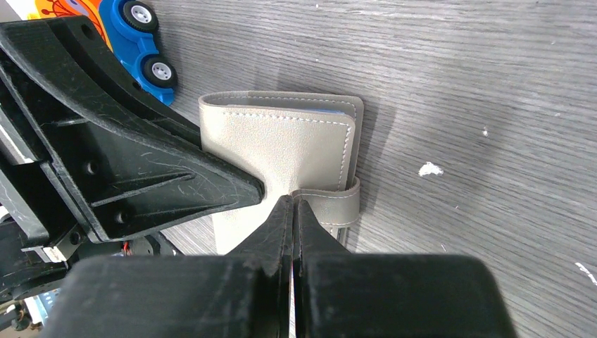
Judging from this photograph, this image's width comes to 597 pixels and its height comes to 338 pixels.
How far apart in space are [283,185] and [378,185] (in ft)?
0.159

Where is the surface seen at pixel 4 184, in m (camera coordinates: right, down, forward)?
(-0.120, 0.006, 0.122)

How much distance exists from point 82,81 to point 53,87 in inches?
0.54

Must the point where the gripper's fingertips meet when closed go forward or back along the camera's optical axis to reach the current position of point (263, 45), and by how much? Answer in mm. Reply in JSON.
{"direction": "forward", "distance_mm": 32}

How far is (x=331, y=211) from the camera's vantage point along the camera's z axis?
153 millimetres

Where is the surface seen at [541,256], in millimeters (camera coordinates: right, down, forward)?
(94, 34, 117)

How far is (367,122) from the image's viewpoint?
0.494 ft

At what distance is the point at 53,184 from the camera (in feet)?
0.433

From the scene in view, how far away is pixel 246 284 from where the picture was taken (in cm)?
3.5

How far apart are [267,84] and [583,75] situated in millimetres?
145

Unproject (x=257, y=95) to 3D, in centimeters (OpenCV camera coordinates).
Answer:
(-2.1, -3.7, 14.9)

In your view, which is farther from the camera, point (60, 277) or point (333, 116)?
point (60, 277)

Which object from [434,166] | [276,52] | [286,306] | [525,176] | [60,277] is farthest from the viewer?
[60,277]

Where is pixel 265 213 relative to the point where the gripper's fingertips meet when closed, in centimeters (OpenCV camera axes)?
(-1.6, 0.6, 1.5)

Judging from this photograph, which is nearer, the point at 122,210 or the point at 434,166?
the point at 434,166

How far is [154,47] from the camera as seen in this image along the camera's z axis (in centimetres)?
24.4

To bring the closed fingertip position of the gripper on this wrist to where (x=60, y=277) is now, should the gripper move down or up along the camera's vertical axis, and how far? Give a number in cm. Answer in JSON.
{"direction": "down", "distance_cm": 10.3}

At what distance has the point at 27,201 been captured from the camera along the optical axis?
0.416 ft

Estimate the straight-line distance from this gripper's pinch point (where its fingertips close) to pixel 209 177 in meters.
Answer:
0.044

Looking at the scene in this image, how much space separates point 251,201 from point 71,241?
0.085m

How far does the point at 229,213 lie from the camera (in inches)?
6.71

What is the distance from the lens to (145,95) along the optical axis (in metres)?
0.157

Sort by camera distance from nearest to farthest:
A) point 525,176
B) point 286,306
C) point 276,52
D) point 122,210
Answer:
point 286,306, point 525,176, point 122,210, point 276,52

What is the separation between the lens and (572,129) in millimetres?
102

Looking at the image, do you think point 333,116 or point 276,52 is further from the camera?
point 276,52

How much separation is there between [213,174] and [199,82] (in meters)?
0.112

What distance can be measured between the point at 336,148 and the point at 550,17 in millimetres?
87
